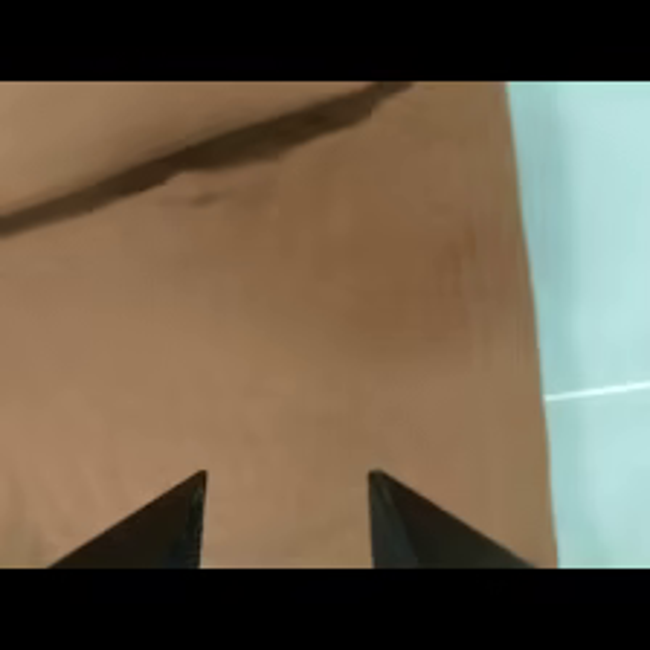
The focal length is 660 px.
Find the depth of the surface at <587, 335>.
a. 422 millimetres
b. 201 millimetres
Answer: b.
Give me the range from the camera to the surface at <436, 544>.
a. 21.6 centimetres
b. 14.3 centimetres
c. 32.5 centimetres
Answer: b.
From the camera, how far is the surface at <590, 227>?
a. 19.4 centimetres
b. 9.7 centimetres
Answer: a.
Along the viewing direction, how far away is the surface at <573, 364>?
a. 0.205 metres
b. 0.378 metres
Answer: a.
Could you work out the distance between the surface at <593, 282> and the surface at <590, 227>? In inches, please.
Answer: 0.6 inches
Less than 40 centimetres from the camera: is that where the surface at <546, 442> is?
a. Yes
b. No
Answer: a.
